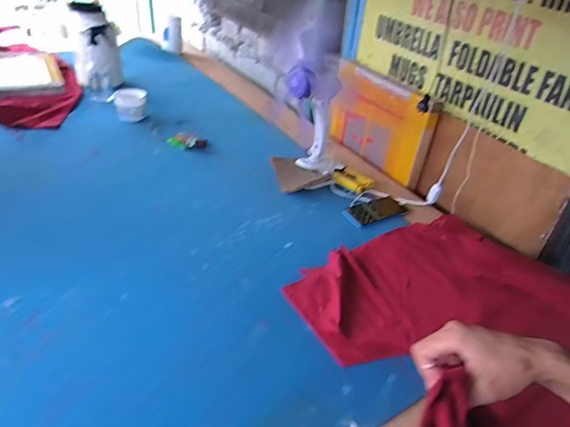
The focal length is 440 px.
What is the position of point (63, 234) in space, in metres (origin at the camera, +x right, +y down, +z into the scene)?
(-0.448, 0.044, 0.934)

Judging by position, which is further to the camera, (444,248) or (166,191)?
(166,191)

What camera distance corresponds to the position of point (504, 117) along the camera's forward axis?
1018mm

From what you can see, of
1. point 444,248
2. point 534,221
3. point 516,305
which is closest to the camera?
point 516,305

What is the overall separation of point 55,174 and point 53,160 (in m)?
0.073

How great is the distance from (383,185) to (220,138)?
1.622 feet

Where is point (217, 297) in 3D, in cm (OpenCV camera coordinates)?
(-12.5, 15.7, 83.5)

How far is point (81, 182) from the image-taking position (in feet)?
3.626

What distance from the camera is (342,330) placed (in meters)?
0.740

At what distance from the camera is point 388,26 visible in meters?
1.260

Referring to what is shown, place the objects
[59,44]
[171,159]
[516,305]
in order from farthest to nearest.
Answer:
[59,44] > [171,159] > [516,305]

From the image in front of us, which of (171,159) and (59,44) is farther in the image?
(59,44)

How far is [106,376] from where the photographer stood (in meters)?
0.686

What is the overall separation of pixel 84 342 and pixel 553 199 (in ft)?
3.277

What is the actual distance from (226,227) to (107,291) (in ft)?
0.905

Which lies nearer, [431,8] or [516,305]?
[516,305]

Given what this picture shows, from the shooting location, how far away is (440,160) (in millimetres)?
1204

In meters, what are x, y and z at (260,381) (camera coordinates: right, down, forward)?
(-0.038, 0.265, 0.699)

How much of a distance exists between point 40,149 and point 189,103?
46.7 cm

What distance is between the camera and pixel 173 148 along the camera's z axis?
49.66 inches

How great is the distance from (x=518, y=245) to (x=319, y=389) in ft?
2.259

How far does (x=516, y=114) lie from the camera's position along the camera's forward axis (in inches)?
38.85

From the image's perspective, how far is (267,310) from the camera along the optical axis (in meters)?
0.812
